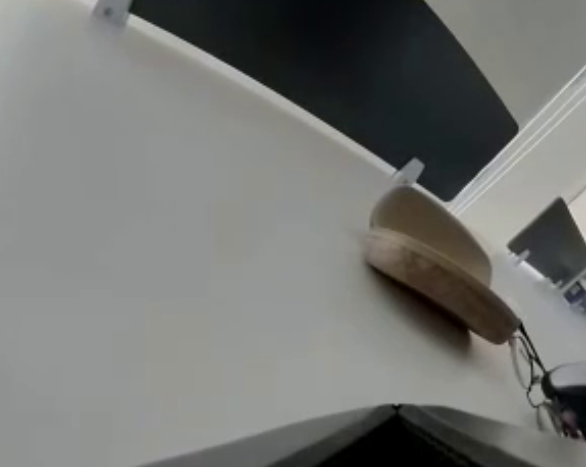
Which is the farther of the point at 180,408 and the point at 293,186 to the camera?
the point at 293,186

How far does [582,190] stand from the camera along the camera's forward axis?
1173 mm

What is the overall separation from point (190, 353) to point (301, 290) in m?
0.087

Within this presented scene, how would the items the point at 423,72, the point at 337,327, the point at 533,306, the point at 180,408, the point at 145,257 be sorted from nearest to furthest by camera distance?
the point at 180,408, the point at 145,257, the point at 337,327, the point at 423,72, the point at 533,306

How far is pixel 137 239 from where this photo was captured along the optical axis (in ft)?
0.543

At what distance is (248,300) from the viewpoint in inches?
6.88

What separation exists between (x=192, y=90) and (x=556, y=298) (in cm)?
134.6

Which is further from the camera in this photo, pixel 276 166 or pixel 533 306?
pixel 533 306

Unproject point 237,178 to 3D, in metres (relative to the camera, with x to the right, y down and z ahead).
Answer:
(-0.045, -0.044, 0.261)

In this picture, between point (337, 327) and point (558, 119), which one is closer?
point (337, 327)

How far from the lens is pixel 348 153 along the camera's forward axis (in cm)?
50.2

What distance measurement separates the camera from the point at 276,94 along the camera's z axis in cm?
45.2

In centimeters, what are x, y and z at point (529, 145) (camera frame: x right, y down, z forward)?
(85.0, -35.9, 90.6)

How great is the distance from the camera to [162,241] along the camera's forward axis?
0.174 meters

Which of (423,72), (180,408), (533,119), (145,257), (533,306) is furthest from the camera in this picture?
(533,119)

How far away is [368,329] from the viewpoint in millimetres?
207

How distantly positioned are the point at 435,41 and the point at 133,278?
493mm

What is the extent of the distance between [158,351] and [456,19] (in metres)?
0.788

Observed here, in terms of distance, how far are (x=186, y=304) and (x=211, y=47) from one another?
37.0 cm

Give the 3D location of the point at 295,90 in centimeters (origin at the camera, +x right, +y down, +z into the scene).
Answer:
(-0.5, -20.8, 44.8)

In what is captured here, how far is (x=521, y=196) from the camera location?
108.7 centimetres

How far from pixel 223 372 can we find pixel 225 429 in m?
0.026

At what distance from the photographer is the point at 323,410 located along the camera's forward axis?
5.59 inches
